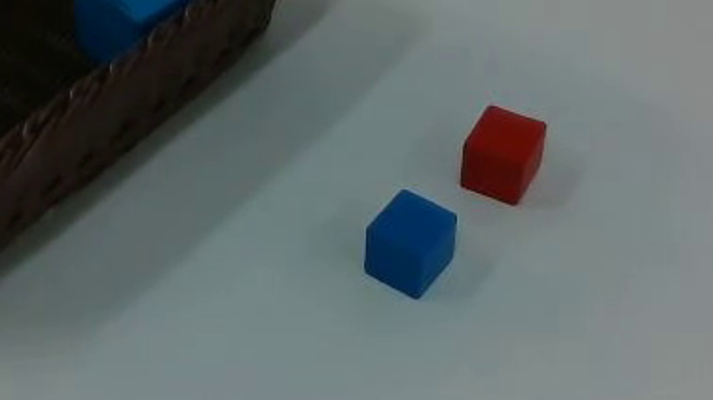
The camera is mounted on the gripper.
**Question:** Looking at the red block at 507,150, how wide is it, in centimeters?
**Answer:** Roughly 4cm.

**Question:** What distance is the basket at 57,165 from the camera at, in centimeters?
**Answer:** Roughly 50cm.

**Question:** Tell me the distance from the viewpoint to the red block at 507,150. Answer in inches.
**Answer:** Roughly 20in.

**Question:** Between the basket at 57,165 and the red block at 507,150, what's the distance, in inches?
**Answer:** Roughly 8in.

